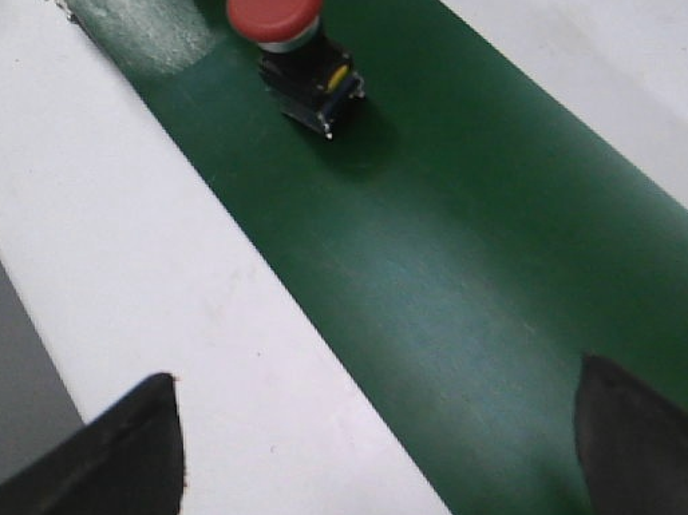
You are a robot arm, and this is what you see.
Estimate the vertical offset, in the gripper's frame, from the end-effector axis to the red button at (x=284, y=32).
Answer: Up: 5.5 centimetres.
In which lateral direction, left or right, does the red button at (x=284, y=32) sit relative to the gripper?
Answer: Left.
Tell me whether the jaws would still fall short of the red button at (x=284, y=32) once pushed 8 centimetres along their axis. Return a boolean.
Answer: True
